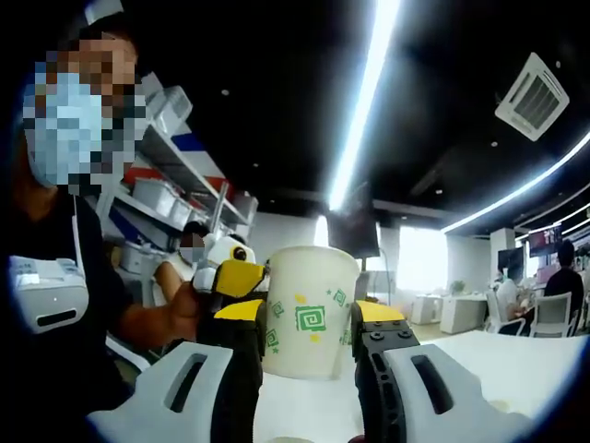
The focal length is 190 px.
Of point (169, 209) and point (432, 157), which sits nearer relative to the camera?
point (169, 209)

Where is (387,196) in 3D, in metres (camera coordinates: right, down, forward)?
(1.707, -0.380, 3.887)

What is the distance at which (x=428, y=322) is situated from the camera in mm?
3452

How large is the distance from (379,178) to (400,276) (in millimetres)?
2864

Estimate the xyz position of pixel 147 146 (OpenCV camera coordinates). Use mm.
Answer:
(-1404, -598, 1223)

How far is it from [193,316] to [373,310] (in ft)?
0.731

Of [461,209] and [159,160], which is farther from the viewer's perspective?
[461,209]

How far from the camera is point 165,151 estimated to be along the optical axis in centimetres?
130.1

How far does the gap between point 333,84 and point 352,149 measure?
88.5 centimetres

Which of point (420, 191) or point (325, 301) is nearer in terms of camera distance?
point (325, 301)

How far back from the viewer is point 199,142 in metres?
2.479

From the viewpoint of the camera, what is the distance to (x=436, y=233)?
4.874 meters

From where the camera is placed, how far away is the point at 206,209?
2725 millimetres

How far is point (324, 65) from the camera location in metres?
1.366

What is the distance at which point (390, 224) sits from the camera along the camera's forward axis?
510.5 cm

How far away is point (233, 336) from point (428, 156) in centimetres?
302.9

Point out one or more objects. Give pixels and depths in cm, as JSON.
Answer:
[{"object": "cup", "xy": [312, 309], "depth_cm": 10.3}]

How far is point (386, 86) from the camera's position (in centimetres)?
151.3
